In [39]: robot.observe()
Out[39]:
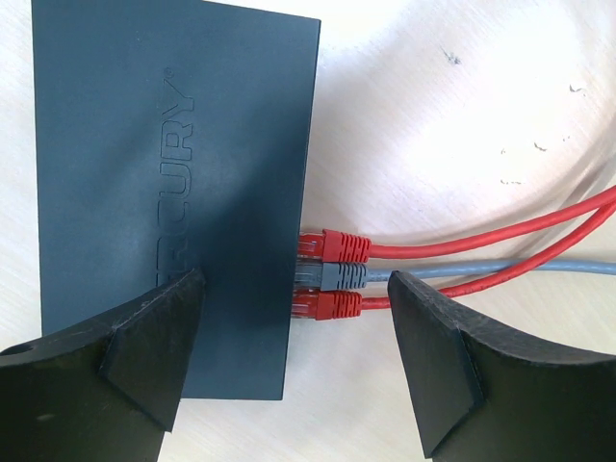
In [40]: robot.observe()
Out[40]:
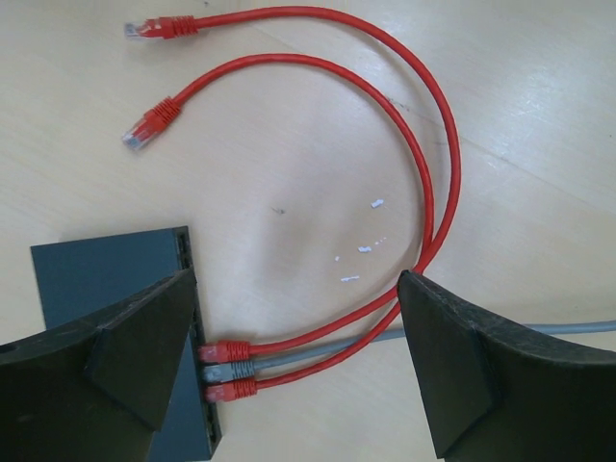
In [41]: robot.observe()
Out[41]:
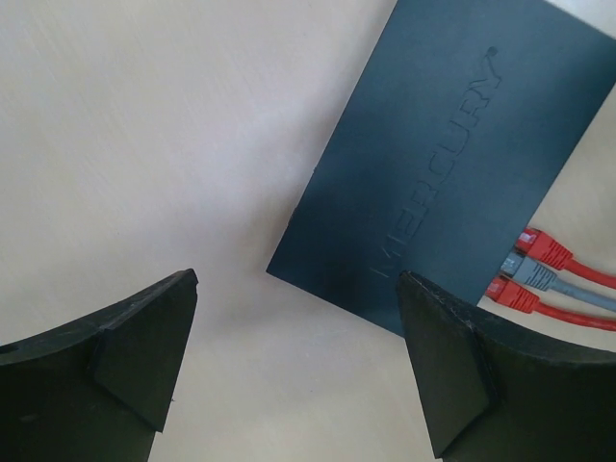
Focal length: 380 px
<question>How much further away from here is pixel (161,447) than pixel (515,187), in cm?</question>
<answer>by 6.3 centimeters</answer>
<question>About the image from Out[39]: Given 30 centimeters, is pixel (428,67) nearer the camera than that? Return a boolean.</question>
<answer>True</answer>
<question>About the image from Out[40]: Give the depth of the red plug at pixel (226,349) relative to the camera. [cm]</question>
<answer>Roughly 25.2 centimeters.</answer>
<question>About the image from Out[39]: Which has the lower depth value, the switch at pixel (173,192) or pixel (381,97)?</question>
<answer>the switch at pixel (173,192)</answer>
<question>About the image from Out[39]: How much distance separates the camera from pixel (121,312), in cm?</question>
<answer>It's about 9.9 centimeters away.</answer>
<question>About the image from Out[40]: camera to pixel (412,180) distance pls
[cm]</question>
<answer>I'd estimate 25.2 centimeters.</answer>
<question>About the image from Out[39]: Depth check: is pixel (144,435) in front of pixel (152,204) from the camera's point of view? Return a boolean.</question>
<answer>True</answer>
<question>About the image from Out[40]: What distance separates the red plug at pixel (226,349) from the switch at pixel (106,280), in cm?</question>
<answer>That's roughly 9.1 centimeters.</answer>
